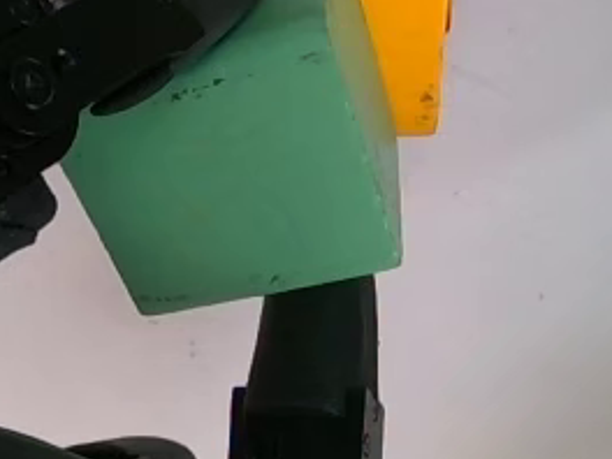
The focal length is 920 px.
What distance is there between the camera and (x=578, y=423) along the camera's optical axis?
1.222 feet

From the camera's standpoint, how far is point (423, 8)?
0.181 m

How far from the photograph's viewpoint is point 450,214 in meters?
0.321

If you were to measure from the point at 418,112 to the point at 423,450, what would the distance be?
227mm

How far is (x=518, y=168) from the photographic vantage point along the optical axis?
1.016 ft

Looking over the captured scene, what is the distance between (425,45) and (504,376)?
0.673ft

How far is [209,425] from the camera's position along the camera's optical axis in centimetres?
38.8

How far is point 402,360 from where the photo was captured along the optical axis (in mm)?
361

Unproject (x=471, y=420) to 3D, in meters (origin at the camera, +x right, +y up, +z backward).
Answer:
(0.065, -0.077, -0.376)

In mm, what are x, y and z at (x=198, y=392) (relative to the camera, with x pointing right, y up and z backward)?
(-45, -69, -377)

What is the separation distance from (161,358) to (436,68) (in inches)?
8.47

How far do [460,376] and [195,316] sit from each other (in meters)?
0.105

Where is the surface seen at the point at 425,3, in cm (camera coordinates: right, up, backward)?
(2.2, 4.2, -18.1)

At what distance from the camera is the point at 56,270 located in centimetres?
34.6

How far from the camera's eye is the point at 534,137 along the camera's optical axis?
0.995 ft

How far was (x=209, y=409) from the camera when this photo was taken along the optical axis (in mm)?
382
